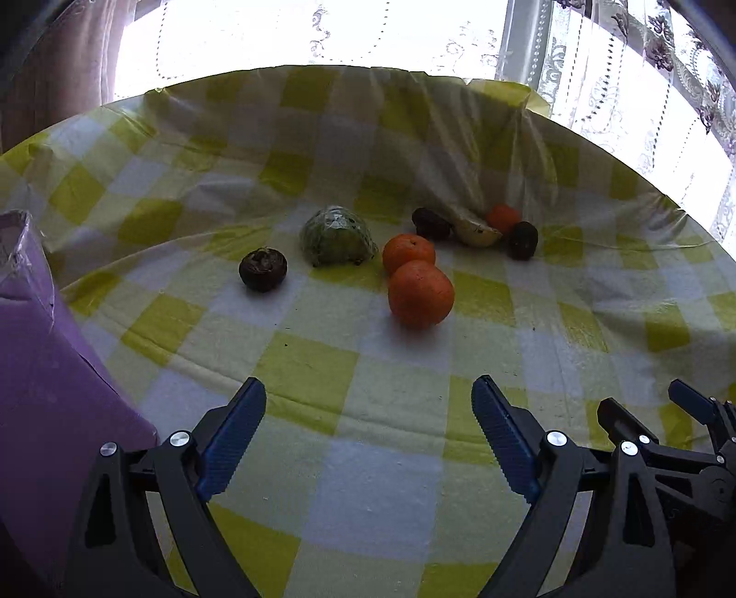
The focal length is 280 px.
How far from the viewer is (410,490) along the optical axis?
0.379 ft

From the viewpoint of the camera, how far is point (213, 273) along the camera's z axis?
0.208m

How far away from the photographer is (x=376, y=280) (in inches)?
8.81

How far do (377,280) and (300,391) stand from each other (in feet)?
0.361

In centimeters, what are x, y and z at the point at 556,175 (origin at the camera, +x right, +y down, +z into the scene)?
(23.1, -16.1, 26.8)

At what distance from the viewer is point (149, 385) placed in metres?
0.131

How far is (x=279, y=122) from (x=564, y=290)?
1.186 ft

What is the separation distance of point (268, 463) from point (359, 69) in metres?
0.352

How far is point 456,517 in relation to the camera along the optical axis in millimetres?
105

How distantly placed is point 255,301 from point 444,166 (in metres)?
0.239

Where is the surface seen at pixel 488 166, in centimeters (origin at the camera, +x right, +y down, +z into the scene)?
(13.6, -15.9, 27.8)

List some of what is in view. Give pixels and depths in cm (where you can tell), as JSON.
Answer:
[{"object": "yellow fruit", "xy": [476, 230], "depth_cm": 24.7}, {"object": "green fruit", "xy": [335, 237], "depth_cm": 21.7}, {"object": "smaller orange", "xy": [408, 250], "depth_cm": 20.7}, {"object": "purple box", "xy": [55, 391]}, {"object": "large orange", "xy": [420, 293], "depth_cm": 17.0}]

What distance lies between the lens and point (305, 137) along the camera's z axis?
0.880 feet

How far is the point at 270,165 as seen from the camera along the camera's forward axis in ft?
0.932

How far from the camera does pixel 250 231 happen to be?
255 millimetres

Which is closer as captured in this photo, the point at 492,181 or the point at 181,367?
the point at 181,367

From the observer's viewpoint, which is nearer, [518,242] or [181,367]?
[181,367]

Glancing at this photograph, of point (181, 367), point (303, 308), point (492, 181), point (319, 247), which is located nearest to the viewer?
point (181, 367)
